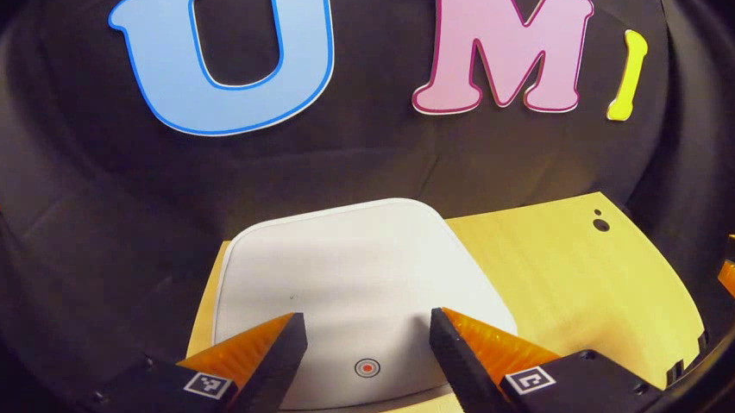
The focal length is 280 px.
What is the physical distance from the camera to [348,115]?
1.262 feet

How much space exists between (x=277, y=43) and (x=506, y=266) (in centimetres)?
61.8

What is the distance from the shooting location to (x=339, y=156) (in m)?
0.440

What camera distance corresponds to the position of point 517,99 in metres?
0.397

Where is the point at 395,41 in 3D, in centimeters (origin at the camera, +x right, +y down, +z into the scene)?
(3.8, -24.9, 30.6)

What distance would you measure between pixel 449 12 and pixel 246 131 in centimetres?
35.1

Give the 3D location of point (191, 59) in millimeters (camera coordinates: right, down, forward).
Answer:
(-230, -216, 256)

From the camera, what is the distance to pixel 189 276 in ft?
1.982

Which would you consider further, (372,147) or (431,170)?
(431,170)

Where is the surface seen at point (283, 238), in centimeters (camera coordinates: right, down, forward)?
(-8.4, 3.6, 26.4)

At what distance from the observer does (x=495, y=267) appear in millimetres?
535

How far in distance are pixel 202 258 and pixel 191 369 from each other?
611 millimetres

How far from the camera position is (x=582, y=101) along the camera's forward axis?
40.0 centimetres

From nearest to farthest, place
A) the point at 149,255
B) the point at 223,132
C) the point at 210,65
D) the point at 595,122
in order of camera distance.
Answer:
1. the point at 210,65
2. the point at 223,132
3. the point at 595,122
4. the point at 149,255

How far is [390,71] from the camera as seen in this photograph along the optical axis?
34.1 cm

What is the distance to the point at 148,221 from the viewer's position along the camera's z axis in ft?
1.451

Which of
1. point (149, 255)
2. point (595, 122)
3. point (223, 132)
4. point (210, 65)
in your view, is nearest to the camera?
point (210, 65)

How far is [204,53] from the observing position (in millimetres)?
257

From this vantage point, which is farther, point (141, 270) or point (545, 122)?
point (141, 270)

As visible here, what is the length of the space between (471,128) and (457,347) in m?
0.424

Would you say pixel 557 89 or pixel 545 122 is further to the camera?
pixel 545 122

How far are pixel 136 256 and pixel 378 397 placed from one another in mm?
647

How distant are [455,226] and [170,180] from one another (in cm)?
62.1
